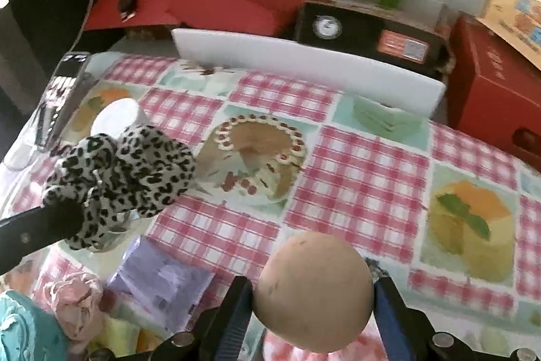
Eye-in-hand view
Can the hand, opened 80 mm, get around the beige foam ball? yes
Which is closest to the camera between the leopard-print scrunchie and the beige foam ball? Closer: the beige foam ball
